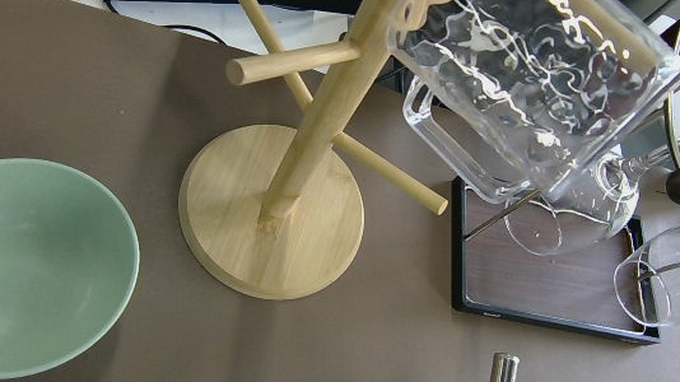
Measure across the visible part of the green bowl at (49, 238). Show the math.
Physical size ≈ 12.8 cm
Edges: (49, 162), (49, 368)
Size in pixels = 368 − 162 = 206 px
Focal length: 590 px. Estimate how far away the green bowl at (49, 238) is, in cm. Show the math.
Depth = focal length × physical size / size in pixels = 590 × 12.8 / 206 = 36.7 cm
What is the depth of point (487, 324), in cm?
50.9
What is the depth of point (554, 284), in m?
0.55
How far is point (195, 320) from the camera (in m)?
0.42
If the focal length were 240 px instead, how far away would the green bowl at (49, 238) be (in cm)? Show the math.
Depth = focal length × physical size / size in pixels = 240 × 12.8 / 206 = 14.9 cm
